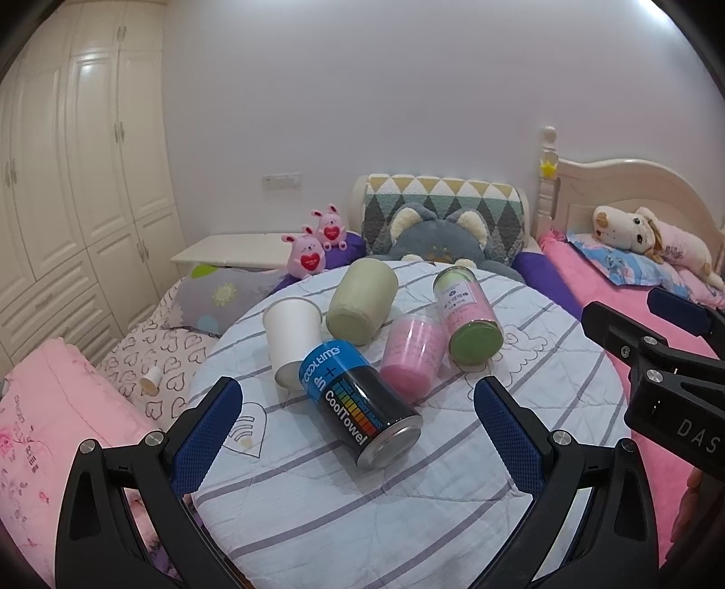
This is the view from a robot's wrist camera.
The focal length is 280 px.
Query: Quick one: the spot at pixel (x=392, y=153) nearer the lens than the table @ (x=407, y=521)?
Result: no
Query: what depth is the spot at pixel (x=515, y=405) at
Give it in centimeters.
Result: 8.2cm
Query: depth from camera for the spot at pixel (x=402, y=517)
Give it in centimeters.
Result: 16.4cm
